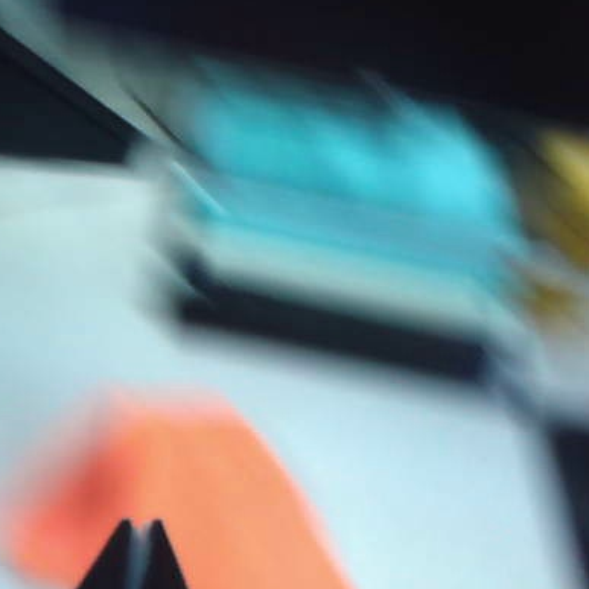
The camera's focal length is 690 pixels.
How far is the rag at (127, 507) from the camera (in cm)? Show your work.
Actual size ≈ 21.4 cm
Edge pixels: (18, 497), (323, 525)
Size in the image = sqrt((323 - 18)^2 + (525 - 497)^2) = 306 px
Distance from the camera = focal length * actual size / size in the image = 690 * 21.4 / 306 = 48.3 cm
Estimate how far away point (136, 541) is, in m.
0.09
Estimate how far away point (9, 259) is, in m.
0.62
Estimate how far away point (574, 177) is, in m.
0.59
